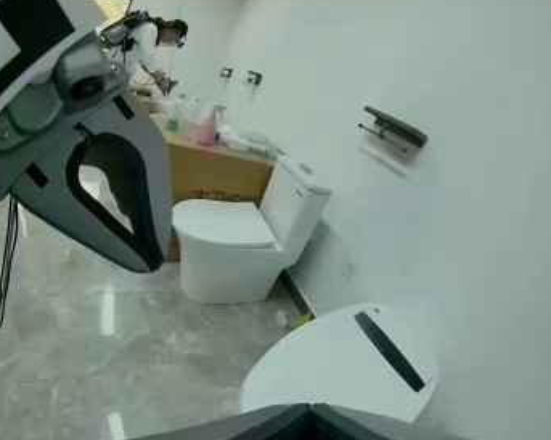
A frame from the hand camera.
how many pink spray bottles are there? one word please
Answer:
one
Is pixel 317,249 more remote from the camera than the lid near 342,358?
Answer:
Yes.
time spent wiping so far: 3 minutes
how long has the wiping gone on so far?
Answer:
3 minutes
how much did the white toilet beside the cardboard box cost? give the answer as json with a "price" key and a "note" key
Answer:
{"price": null, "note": "can't tell the price from a photo"}
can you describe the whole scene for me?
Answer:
it's a tilted view of a bathroom-like room with white walls and a shiny grey tiled floor. there's a white toilet next to a cardboard box with bottles and other items on top, and another smooth white fixture with a dark strip up close. a grey gripper part sticks in from the left, and a person is in the background.
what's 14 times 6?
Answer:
14 times 6 is 84.
